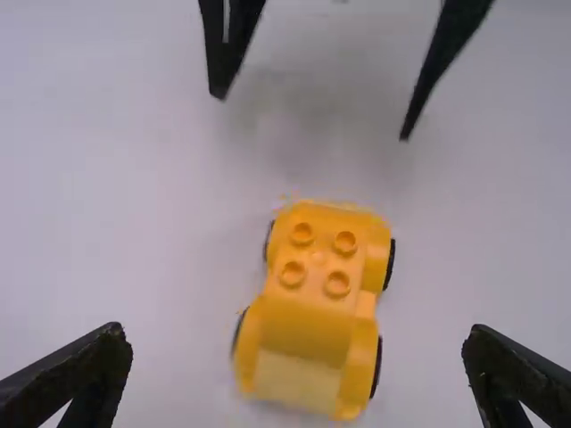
Estimate how much forward motion is left before the fingertips draw even with the taxi @ (314, 308). Around 3.0 cm forward.
sideways move needed to align with the taxi @ (314, 308)? It comes to 0.7 cm to the right.
